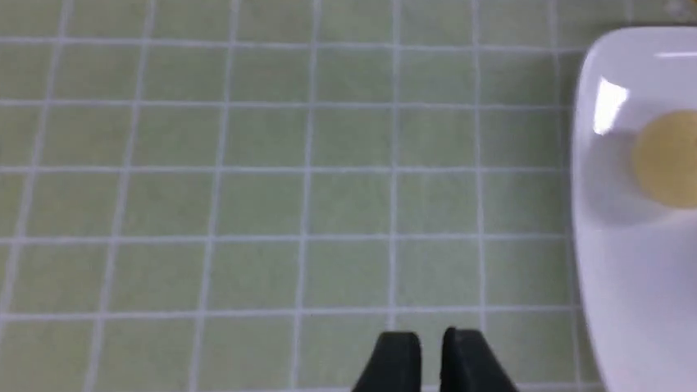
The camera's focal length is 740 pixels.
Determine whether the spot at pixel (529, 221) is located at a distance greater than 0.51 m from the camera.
No
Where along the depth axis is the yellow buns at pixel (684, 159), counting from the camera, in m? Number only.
0.373
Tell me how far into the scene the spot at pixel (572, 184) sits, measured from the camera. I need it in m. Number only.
0.383
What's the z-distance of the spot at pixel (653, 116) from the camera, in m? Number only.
0.416
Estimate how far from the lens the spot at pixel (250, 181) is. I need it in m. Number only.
0.409
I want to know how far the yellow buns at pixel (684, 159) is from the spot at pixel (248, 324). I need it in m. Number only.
0.240
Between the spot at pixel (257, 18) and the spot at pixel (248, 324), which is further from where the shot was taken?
spot at pixel (257, 18)
